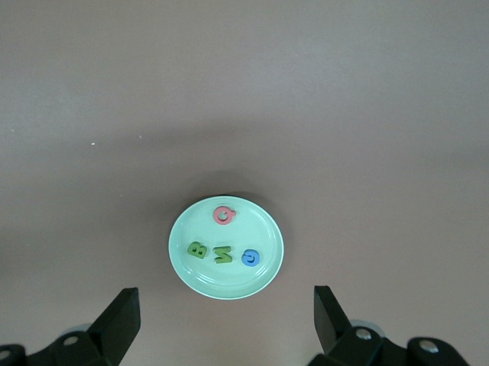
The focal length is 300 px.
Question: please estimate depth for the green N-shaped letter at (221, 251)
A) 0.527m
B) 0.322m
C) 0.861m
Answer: A) 0.527m

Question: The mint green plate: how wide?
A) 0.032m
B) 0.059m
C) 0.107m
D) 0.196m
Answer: D) 0.196m

